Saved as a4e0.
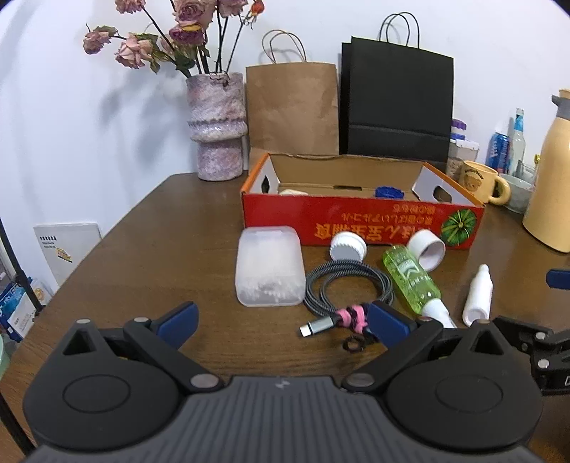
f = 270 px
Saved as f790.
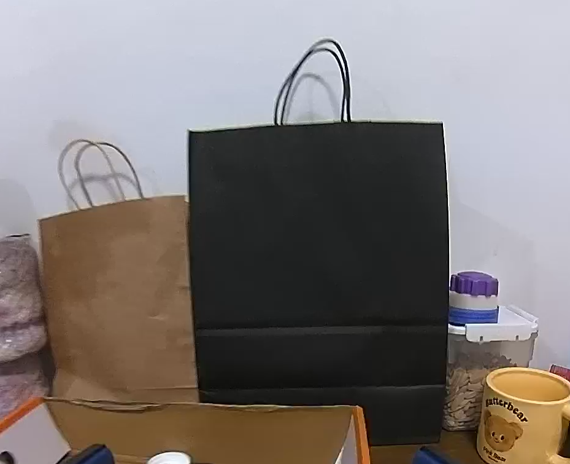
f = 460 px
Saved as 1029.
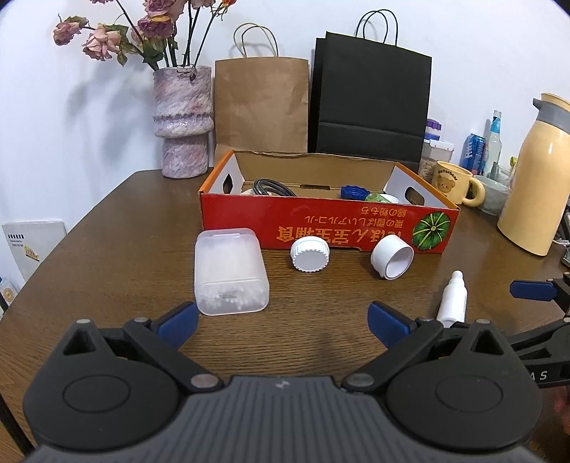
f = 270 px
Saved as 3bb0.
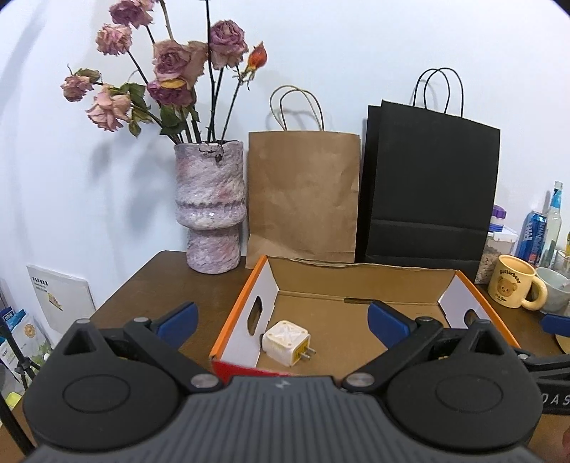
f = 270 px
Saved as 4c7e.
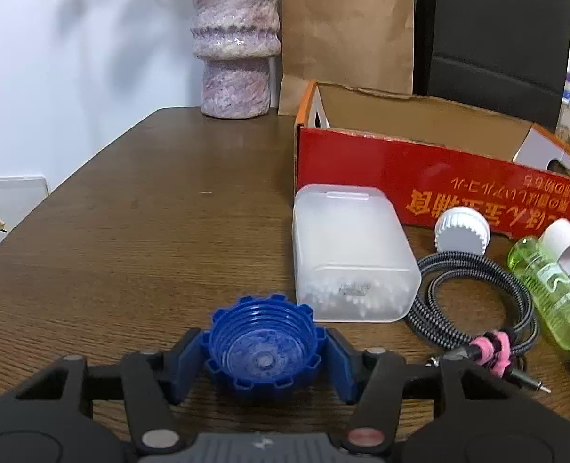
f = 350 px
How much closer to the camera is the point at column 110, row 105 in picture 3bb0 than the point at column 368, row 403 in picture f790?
14.6 centimeters
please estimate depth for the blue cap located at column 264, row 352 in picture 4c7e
~14.3 centimeters
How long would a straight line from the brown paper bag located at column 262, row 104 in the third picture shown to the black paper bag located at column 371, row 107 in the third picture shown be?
~22.8 centimeters
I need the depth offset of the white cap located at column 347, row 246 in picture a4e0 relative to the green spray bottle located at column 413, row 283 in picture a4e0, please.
~4.7 centimeters
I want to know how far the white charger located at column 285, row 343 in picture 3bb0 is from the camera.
~28.0 centimeters
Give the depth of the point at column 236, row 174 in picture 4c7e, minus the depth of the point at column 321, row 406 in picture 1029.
28.3 centimeters
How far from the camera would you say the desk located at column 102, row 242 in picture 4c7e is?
~23.5 centimeters
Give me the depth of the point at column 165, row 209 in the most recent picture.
~27.7 centimeters
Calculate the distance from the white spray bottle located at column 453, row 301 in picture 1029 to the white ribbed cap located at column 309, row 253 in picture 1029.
~15.2 centimeters
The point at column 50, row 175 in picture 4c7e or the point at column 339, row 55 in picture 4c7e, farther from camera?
The point at column 50, row 175 in picture 4c7e
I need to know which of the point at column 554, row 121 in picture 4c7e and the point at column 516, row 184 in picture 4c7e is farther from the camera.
The point at column 554, row 121 in picture 4c7e
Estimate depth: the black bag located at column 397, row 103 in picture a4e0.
~47.7 centimeters
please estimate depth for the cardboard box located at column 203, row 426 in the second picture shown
~38.6 centimeters
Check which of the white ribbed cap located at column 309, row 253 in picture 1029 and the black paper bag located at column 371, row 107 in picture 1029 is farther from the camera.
The black paper bag
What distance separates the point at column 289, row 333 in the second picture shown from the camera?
~43.4 centimeters
